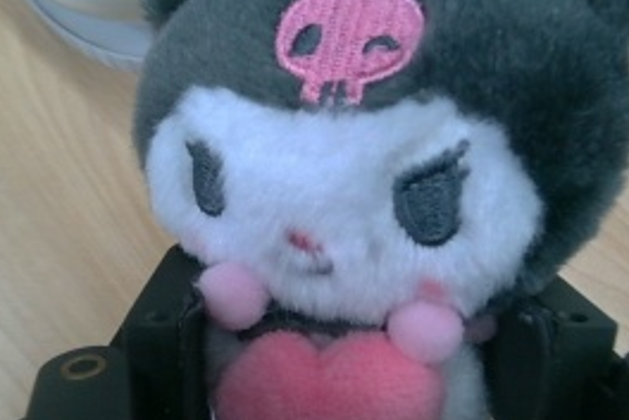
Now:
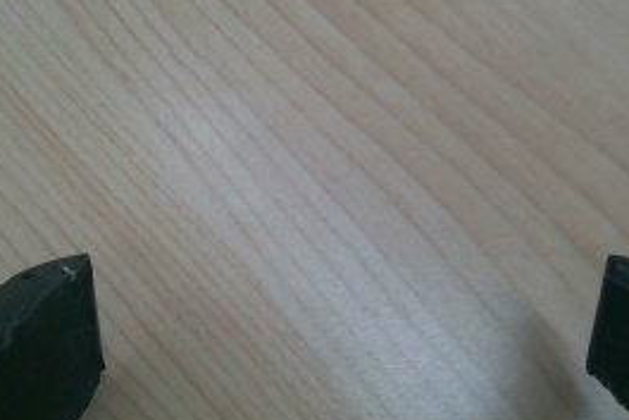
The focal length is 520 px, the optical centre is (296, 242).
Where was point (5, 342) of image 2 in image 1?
on the gripper
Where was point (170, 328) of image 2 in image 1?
out of view
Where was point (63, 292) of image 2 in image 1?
on the gripper
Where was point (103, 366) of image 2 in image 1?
out of view
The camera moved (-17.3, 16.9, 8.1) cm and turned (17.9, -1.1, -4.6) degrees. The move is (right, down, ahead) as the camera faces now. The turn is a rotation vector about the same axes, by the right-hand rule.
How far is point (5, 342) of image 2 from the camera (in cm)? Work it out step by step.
Same point in image 1: it moves with the camera, so can't triangulate
Estimated depth: about 6.2 cm
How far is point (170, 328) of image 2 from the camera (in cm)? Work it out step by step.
Same point in image 1: out of view, so can't triangulate
Estimated depth: about 10.6 cm
